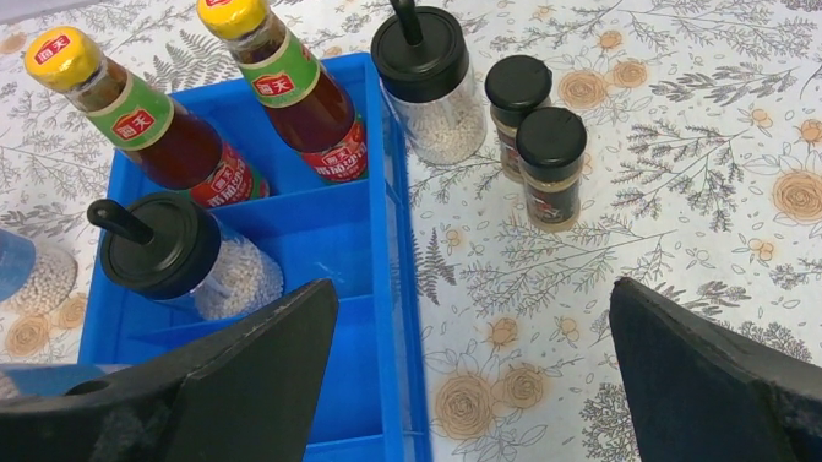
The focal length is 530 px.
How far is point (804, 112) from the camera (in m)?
0.40
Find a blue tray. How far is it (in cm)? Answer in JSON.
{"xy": [332, 228], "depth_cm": 41.7}
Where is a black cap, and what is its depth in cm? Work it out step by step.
Position in the image: (419, 50)
Edges: (376, 31), (464, 75)
Size in the image = √((464 − 376)² + (75 − 31)²) = 98 px
Physical size ≈ 6.6 cm
Distance = focal length × physical size / size in the image = 530 × 6.6 / 98 = 35.7 cm
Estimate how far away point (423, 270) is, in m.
0.40
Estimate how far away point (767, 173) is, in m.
0.39
